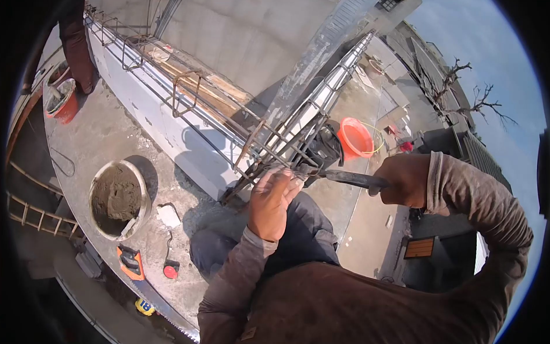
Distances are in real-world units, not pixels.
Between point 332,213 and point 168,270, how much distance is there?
884mm

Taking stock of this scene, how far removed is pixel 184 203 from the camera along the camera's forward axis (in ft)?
2.285

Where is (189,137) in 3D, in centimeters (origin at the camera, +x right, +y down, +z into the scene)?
(-21.1, -8.4, 39.8)

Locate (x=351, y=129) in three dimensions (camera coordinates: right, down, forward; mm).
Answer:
(515, -287, 1106)

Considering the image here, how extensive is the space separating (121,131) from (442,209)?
1.117m

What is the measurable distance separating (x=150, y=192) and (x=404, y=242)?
7.806 meters

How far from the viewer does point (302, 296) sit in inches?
9.74

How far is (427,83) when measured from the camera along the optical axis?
6132mm

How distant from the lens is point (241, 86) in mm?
4355

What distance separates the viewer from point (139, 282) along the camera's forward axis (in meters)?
0.479

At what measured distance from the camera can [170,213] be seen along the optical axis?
0.639 m

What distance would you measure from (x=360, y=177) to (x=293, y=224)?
416 mm

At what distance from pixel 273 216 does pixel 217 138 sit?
0.753 ft

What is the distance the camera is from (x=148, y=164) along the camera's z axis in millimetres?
681

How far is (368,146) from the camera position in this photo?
1101 mm

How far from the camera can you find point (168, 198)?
0.671 meters

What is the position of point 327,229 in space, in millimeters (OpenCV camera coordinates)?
(181, 197, 573)

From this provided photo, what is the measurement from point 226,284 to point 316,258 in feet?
1.093
